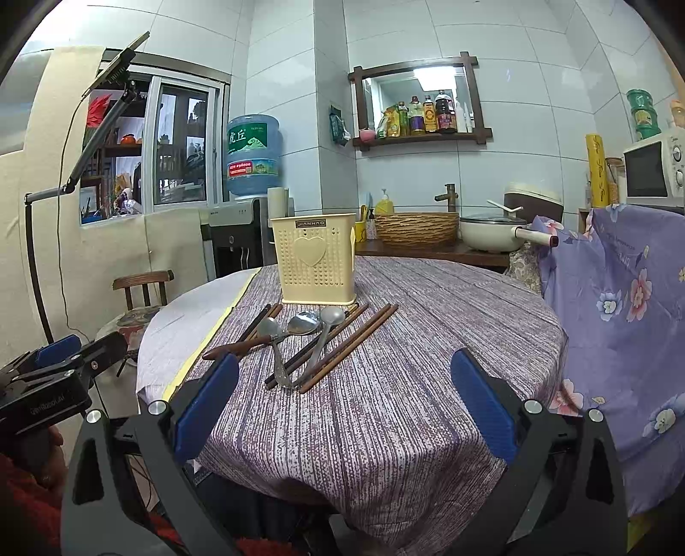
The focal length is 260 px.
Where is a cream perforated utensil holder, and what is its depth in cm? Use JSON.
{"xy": [315, 248], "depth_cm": 42.7}
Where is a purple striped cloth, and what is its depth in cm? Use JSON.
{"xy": [384, 441], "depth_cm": 16.0}
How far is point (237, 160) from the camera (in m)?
1.008
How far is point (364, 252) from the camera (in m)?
1.044
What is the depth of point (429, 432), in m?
0.163
